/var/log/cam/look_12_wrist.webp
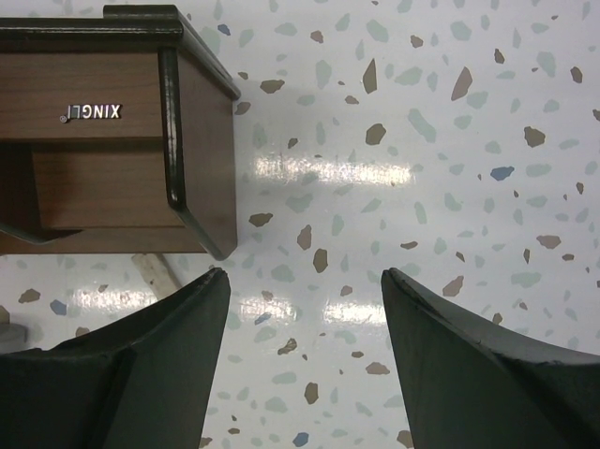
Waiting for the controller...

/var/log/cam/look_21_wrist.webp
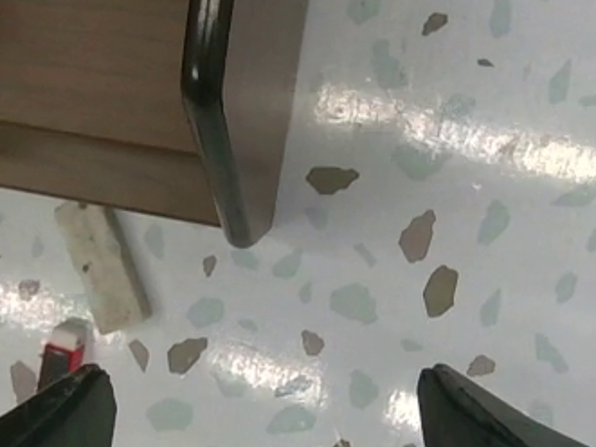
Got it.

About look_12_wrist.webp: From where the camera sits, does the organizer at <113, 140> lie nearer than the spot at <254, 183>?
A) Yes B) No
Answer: A
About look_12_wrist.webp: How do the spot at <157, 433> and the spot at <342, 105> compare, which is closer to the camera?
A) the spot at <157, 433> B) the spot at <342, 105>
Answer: A
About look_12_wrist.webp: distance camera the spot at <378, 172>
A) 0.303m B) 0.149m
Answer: A
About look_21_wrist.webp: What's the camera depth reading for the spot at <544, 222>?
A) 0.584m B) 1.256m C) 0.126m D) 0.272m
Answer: D
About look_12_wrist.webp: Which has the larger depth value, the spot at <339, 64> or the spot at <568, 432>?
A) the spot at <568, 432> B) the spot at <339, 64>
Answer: B
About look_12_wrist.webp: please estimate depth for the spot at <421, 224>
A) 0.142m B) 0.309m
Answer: B
